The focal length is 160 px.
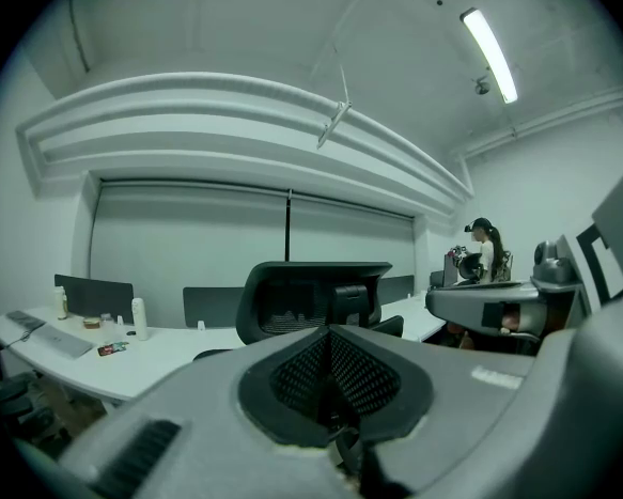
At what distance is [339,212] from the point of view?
4.846 feet

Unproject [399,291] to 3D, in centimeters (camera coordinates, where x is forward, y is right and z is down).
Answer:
(134.0, 80.5, 38.7)

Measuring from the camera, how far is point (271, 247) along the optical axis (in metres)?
1.223

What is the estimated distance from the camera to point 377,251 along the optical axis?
1.610 meters

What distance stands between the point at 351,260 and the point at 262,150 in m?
1.170

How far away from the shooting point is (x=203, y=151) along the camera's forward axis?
2.997ft

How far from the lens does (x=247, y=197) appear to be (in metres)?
1.181

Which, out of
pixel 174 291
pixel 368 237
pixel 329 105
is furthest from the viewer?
pixel 368 237

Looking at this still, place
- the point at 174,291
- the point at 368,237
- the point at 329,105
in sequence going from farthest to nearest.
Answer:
the point at 368,237 → the point at 174,291 → the point at 329,105

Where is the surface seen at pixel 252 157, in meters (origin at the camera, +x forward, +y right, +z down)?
(1.050, -0.431, -0.665)

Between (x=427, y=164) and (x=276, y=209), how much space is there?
1314 mm

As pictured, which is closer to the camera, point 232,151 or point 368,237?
point 232,151

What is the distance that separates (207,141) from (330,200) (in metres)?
1.067

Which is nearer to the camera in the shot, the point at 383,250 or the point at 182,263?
the point at 182,263

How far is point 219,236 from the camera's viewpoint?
1085mm

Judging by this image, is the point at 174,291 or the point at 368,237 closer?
the point at 174,291

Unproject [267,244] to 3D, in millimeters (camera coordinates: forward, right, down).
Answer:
(1213, -335, -41)

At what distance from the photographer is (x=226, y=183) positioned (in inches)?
43.27

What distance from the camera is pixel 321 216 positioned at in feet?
4.600

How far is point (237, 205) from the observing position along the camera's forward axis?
1150 mm

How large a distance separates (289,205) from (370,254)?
3.032 feet

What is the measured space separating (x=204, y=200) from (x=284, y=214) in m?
0.623

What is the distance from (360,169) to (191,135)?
128.2 cm
